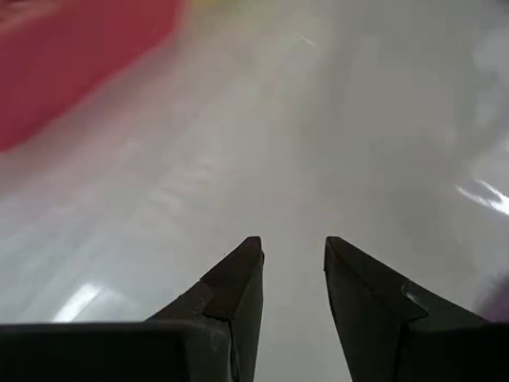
> What vertical offset, in the gripper frame, lies between the red tray seen at (x=10, y=72) and the gripper's approach axis?
Nudge it 55 mm up.
> Looking at this frame, should the TCP go left to align with the red tray seen at (x=10, y=72)?
yes
> In gripper-forward terms, how far away is the red tray seen at (x=10, y=72) from the tips?
The red tray seen at (x=10, y=72) is 54 mm ahead.
